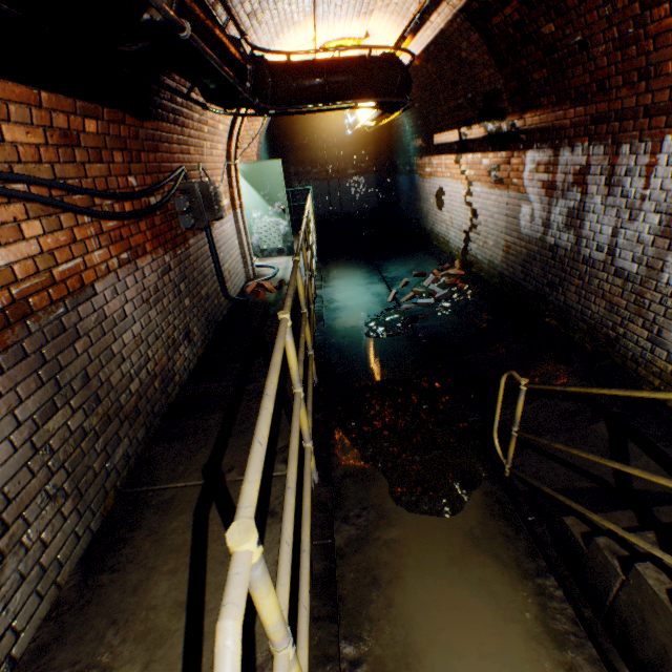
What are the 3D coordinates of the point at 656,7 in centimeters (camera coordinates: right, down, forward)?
(234, -239, 245)

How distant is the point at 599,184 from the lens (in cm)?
347

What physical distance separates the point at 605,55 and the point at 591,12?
1.19 feet

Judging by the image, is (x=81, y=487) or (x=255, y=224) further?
(x=255, y=224)

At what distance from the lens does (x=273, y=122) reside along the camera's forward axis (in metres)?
12.7

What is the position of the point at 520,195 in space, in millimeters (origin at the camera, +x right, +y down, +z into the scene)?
(2676, -2035, 4879)

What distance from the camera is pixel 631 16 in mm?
2633

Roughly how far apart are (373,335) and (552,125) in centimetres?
384

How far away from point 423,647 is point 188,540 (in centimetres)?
174

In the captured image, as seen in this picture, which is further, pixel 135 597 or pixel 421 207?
pixel 421 207

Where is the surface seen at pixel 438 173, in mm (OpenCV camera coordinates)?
(2452, -3885, 8047)

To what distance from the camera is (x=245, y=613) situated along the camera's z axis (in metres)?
1.69

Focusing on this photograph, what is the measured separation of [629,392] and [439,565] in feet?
6.43

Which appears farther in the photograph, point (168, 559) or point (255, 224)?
point (255, 224)

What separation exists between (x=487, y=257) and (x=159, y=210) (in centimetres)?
531

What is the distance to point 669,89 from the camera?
2611 mm

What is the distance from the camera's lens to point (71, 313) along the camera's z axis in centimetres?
214

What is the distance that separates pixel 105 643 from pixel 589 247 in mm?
5093

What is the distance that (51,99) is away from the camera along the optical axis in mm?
1949

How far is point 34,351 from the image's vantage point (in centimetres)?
185

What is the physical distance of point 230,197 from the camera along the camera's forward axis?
241 inches

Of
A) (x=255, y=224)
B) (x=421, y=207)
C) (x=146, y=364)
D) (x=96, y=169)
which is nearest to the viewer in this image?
(x=96, y=169)

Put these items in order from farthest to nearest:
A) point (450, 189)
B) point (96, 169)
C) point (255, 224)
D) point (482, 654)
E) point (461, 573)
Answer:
point (255, 224), point (450, 189), point (461, 573), point (96, 169), point (482, 654)
